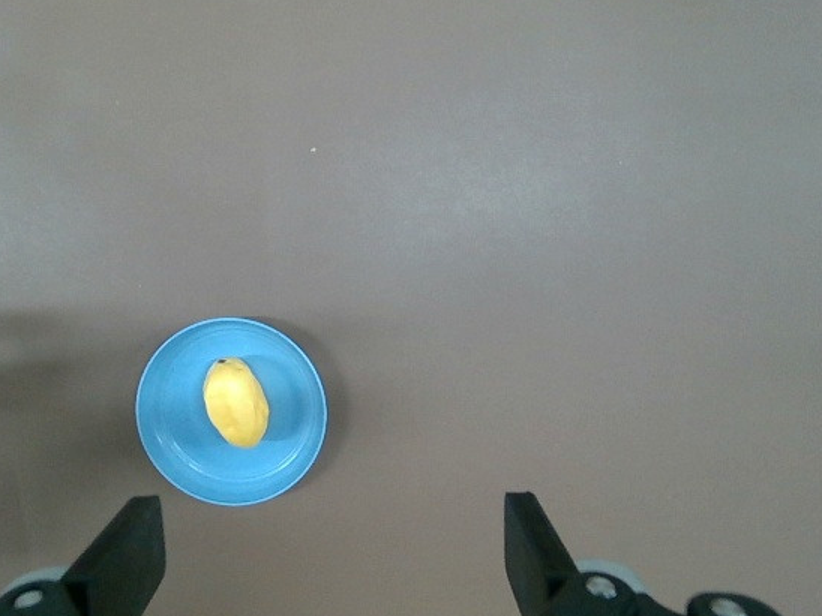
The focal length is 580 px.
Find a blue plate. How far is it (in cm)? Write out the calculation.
Location: (224, 474)
Opposite edges: (137, 411), (326, 411)
Size in the image = 326 - 137 = 189 px
Physical size ≈ 19.5 cm
Depth = focal length × physical size / size in the image = 580 × 19.5 / 189 = 59.8 cm
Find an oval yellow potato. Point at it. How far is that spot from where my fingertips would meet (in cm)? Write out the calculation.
Where the fingertips would meet: pixel (334, 504), depth ≈ 16.4 cm
Oval yellow potato: pixel (237, 406), depth ≈ 54.6 cm
Forward = object depth - fingertip depth = 54.6 - 16.4 = 38.2 cm
Right of the fingertips ≈ -11.6 cm
Down from the fingertips ≈ 4.7 cm
Straight-line distance = √(forward² + right² + down²) = √(38.2² + (-11.6)² + 4.7²) = 40.2 cm
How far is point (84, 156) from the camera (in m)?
0.598
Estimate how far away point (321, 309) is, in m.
0.605
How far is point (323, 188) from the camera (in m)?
0.595
